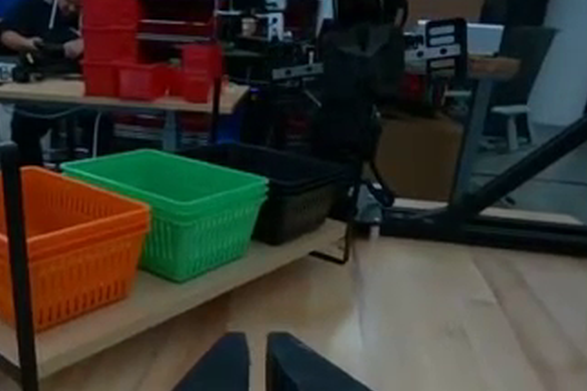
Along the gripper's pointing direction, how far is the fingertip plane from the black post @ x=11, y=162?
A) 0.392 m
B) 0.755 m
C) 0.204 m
C

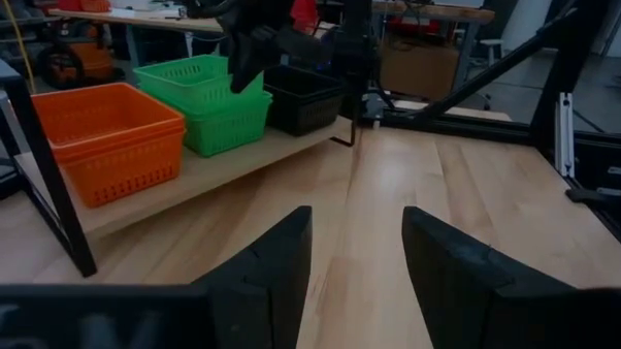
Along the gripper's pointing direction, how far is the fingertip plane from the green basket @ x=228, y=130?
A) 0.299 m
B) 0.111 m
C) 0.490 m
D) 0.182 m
A

